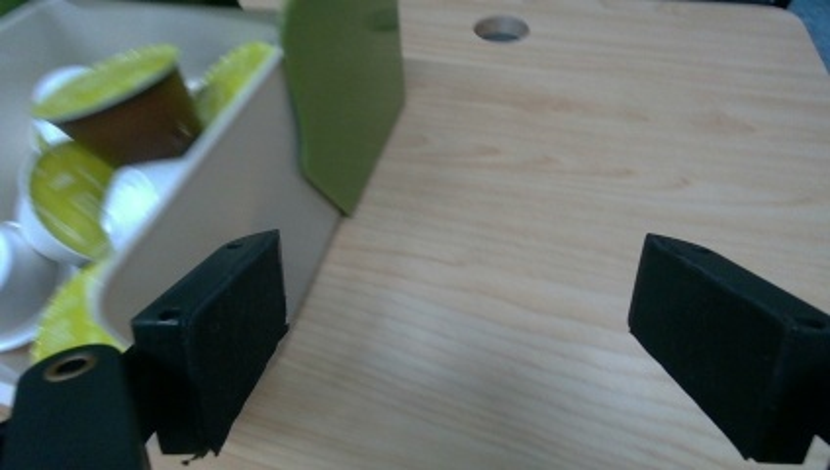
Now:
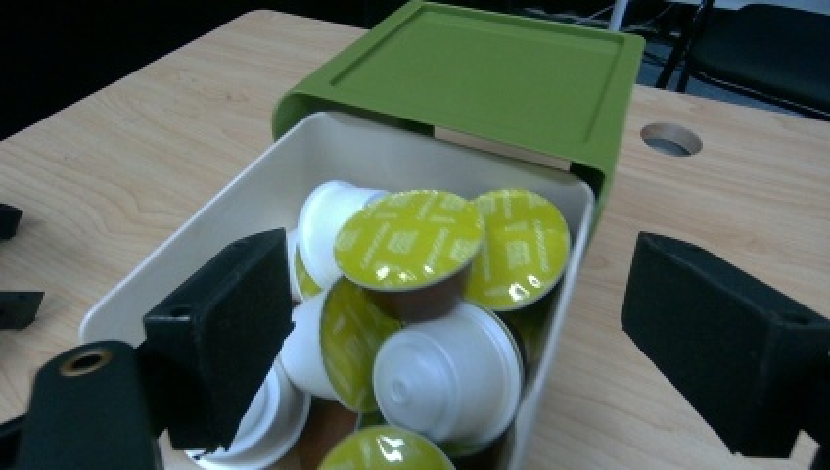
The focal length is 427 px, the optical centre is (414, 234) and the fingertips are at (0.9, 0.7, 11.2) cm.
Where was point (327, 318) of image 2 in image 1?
[42, 173]
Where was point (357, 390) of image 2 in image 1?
[94, 242]
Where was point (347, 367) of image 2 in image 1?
[80, 221]
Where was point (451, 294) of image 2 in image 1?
[162, 134]
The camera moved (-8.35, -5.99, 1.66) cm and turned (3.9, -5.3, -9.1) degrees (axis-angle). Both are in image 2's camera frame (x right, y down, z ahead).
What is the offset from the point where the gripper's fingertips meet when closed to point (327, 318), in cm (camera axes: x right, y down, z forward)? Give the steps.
In image 1: (42, 173)
Lens distortion: small
Without the rotation = (42, 173) rotated by (-3.9, 5.3, 9.1) degrees = (121, 155)
Disparity in x = 121 - 327 = -206 px
Pixels from centre = 121 - 414 = -293 px
Depth = (focal length * move right - pixels from centre * move ahead) / disparity = (427 * (-8.35) - (-293) * 1.66) / (-206) = (-3565.45 - (-486.38)) / (-206) = -3079.07 / (-206) = 14.9 cm
Right of the camera = (x - centre x) * depth / focal length = (327 - 414) * 14.9 / 427 = -3.0 cm
Down from the camera = (y - centre y) * depth / focal length = (318 - 234) * 14.9 / 427 = 2.9 cm
From the fingertips = (right, down, depth) - fingertips = (-3.0, 2.9, 14.9) - (0.9, 0.7, 11.2) = (-3.9, 2.2, 3.7) cm
Is that point where the fingertips would close? no
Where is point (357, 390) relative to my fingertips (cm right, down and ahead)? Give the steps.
In image 1: (94, 242)
Lens distortion: small
Without the rotation = (94, 242) rotated by (-3.9, 5.3, 9.1) degrees = (152, 225)
Disparity in x = 152 - 357 = -205 px
Pixels from centre = 152 - 414 = -262 px
Depth = (focal length * move right - pixels from centre * move ahead) / disparity = (427 * (-8.35) - (-262) * 1.66) / (-205) = (-3565.45 - (-434.92)) / (-205) = -3130.53 / (-205) = 15.3 cm
Right of the camera = (x - centre x) * depth / focal length = (357 - 414) * 15.3 / 427 = -2.0 cm
Down from the camera = (y - centre y) * depth / focal length = (390 - 234) * 15.3 / 427 = 5.6 cm
From the fingertips = (right, down, depth) - fingertips = (-2.0, 5.6, 15.3) - (0.9, 0.7, 11.2) = (-2.9, 4.9, 4.1) cm
Is that point where the fingertips would close? no
